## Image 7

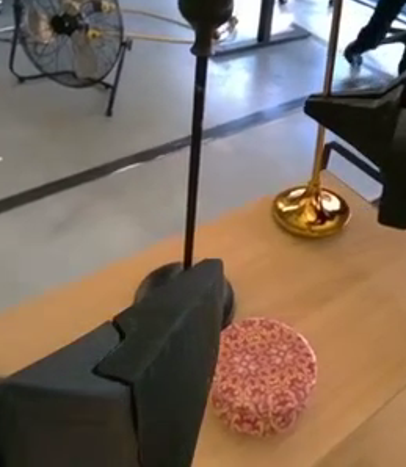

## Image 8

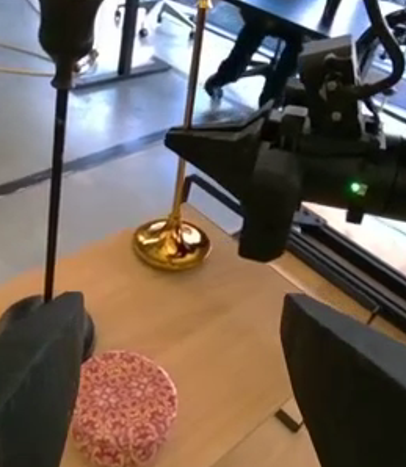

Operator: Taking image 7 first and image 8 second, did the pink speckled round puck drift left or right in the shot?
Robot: left
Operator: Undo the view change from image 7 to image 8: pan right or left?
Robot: left
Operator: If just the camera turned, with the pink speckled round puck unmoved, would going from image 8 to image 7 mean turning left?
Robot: yes
